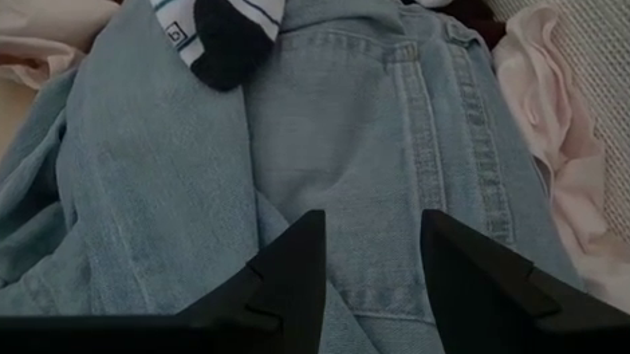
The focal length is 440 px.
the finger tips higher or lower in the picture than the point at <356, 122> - lower
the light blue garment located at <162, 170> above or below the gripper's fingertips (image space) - above
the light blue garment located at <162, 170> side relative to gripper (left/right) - left
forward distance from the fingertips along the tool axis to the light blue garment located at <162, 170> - 9 centimetres
